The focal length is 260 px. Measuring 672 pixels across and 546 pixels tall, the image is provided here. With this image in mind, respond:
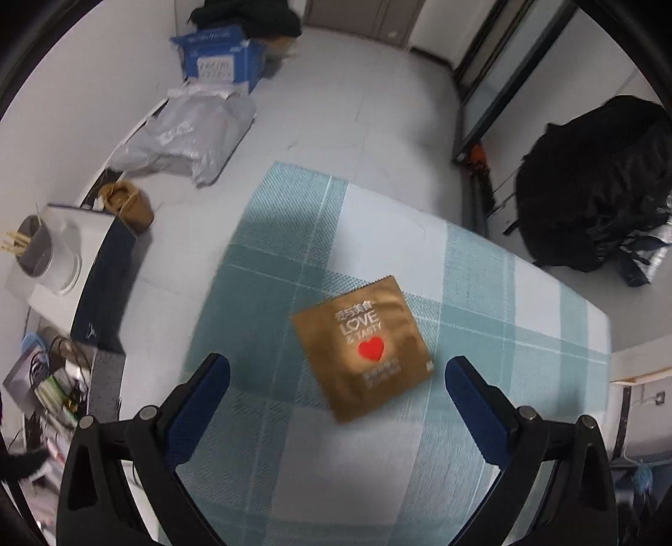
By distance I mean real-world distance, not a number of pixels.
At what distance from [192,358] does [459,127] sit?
1.309 meters

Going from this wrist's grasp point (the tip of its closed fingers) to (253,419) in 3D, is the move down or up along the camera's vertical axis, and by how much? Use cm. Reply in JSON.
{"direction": "down", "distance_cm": 3.4}

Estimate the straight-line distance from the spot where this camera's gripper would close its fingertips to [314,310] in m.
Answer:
0.026

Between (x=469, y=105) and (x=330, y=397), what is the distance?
1410mm

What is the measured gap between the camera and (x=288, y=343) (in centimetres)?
13.3

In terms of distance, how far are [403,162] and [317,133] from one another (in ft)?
1.009

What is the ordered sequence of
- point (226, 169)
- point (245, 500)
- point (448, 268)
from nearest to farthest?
point (245, 500) < point (448, 268) < point (226, 169)

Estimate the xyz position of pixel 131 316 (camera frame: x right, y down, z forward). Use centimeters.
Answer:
(-48.9, 7.2, 47.9)

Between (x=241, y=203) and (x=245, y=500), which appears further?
(x=241, y=203)

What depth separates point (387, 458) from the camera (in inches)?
4.82

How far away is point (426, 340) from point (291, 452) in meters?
0.100

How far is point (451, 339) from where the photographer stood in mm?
151

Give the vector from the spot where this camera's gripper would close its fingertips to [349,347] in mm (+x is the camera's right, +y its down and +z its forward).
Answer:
(8, -2, 5)

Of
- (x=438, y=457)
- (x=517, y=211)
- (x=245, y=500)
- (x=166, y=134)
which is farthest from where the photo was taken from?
(x=166, y=134)

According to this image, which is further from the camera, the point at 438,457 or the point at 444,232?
the point at 444,232

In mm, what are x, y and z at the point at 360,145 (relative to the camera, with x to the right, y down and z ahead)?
(85, -474, 776)

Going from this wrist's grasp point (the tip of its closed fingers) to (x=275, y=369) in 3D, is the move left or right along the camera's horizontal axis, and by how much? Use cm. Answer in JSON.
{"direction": "left", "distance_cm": 3.1}

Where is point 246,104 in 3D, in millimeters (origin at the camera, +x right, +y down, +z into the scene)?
(-291, -598, 658)

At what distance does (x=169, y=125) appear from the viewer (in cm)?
51.5

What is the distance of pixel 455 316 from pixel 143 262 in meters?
0.678

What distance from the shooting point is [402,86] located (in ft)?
3.335

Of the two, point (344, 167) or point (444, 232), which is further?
point (344, 167)

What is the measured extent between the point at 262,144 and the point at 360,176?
32.8cm

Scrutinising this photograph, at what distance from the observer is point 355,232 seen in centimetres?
16.0

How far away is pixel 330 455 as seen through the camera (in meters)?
0.118

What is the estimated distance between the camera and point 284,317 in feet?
0.447

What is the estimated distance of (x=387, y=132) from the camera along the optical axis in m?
0.834
